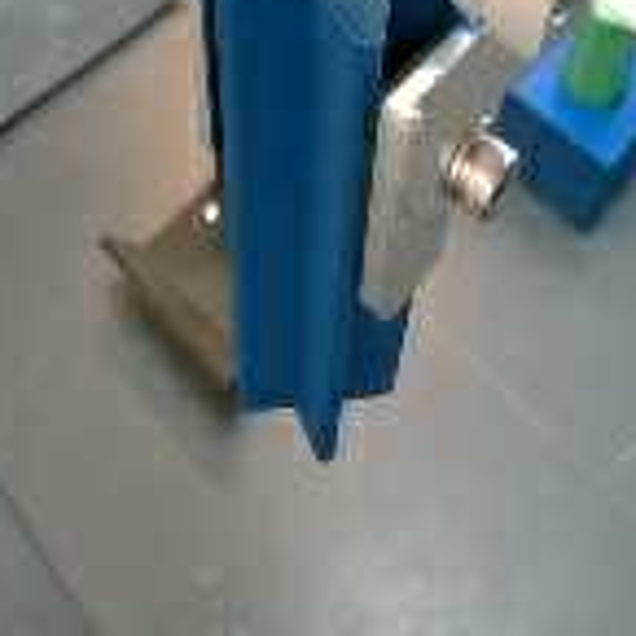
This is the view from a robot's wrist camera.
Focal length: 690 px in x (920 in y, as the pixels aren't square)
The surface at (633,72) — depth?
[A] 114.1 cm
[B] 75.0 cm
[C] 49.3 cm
C
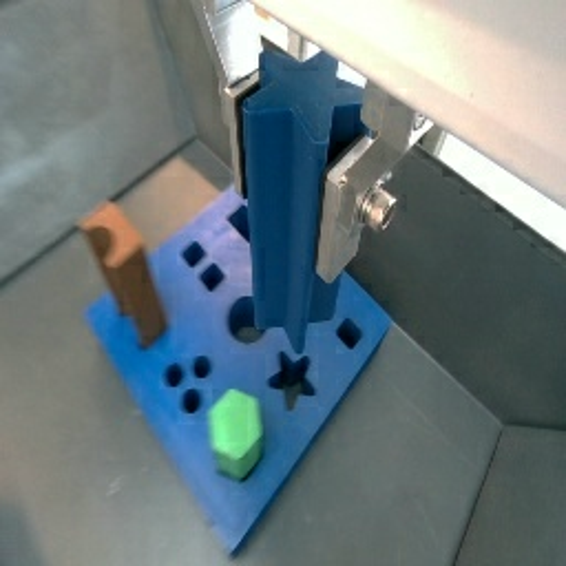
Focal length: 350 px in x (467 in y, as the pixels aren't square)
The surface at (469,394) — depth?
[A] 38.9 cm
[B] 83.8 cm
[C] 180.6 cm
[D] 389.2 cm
A
